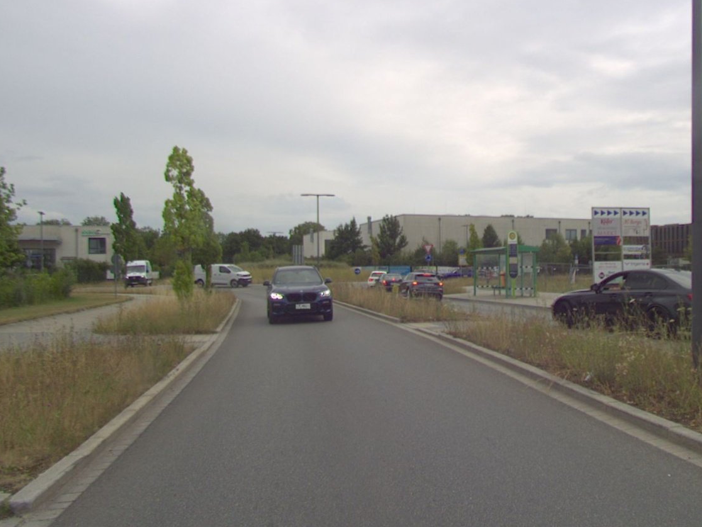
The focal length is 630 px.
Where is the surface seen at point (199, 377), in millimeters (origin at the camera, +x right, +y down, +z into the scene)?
(-2159, 1608, 9425)

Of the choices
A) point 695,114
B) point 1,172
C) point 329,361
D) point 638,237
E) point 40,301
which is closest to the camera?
point 695,114

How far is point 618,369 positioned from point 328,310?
13.1 meters

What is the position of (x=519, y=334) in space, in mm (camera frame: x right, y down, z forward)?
(2965, 1203, 10725)

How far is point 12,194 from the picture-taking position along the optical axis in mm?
36708

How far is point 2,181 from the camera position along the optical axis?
118 ft

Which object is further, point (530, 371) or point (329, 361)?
point (329, 361)

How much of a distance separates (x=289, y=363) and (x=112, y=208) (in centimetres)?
4560

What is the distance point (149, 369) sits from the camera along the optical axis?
9.15 meters

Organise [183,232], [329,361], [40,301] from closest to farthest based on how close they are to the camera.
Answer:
[329,361] < [183,232] < [40,301]

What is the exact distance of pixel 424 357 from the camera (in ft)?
33.8

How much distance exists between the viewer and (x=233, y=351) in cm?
1281

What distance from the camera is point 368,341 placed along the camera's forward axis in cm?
1324

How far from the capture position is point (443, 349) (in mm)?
11107

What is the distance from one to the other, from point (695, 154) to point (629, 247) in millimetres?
14879

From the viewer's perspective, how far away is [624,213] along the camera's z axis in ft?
66.0

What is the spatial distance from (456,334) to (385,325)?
5035 millimetres

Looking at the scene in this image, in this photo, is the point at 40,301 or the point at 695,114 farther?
the point at 40,301

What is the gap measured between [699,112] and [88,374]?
7902 mm

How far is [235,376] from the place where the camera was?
31.1ft

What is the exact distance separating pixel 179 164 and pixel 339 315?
8.10 m

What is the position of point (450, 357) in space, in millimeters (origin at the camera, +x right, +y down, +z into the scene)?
(1647, 1506, 10184)

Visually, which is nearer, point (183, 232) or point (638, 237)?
point (638, 237)
